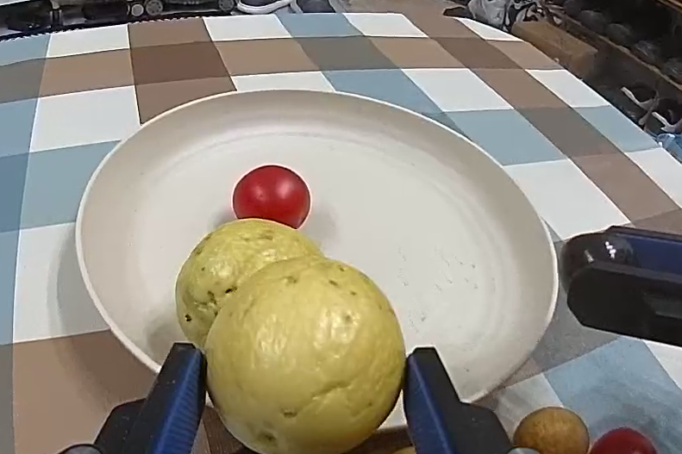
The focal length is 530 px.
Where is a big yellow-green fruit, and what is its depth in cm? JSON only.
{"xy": [306, 347], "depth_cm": 10.6}
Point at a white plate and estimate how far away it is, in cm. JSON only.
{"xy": [416, 207], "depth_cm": 26.2}
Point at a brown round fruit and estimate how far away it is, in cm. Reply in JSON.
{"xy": [555, 432], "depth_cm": 16.1}
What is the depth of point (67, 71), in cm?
35.2
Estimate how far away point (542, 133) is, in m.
0.352
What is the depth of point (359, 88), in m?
0.363
